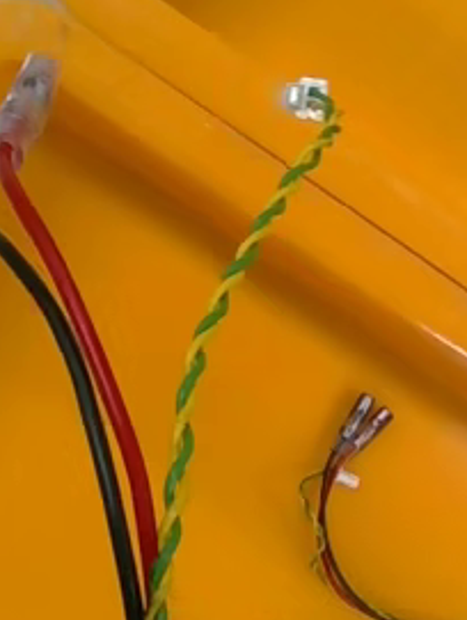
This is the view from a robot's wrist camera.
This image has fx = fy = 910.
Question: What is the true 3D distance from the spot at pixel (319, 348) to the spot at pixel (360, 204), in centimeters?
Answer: 7.9

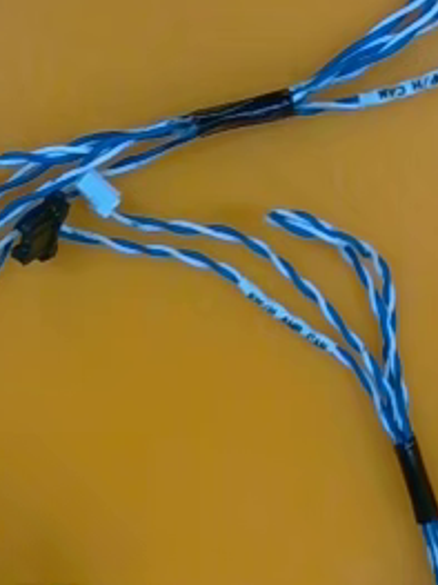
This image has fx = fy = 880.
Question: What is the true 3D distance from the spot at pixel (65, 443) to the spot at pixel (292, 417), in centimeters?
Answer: 4.7

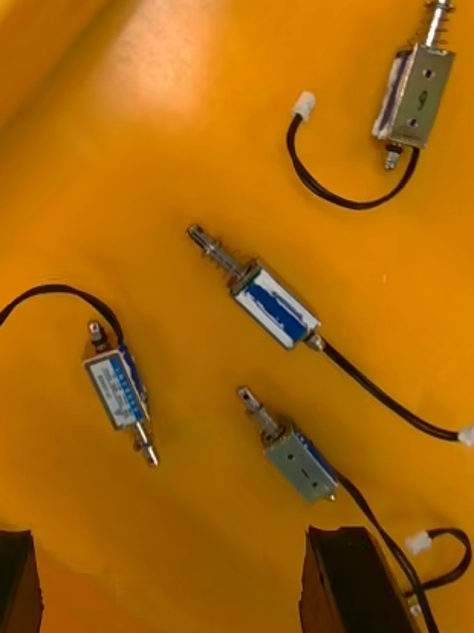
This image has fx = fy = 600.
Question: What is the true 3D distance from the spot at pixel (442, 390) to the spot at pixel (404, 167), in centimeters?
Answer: 8.7

